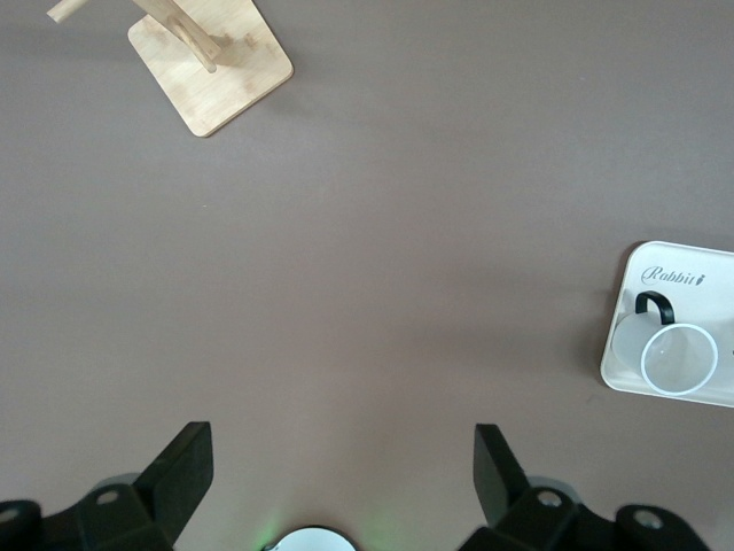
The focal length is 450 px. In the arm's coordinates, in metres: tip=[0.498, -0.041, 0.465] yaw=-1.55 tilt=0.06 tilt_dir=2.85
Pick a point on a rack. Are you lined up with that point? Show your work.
Rack: pixel (212, 69)
Going straight down, the gripper lands at: (369, 275)
Error right in the picture ≈ -0.149 m
Error up in the picture ≈ 0.234 m
Picture right, in the arm's axes = (cos(yaw), sin(yaw)) = (cos(-1.55), sin(-1.55)) = (0.021, -1.000)
Picture up, in the arm's axes = (-sin(yaw), cos(yaw)) = (1.000, 0.021)
Move = error right · picture right + error up · picture up = -0.149 · (0.021, -1.000) + 0.234 · (1.000, 0.021) = (0.231, 0.154) m
Target = tip + move = (0.498, -0.041) + (0.231, 0.154) = (0.729, 0.113) m
Distance to move = √(0.231² + 0.154²) = 0.278 m
Lined up (within 0.02 m)? 0.278 ≥ 0.02, so no
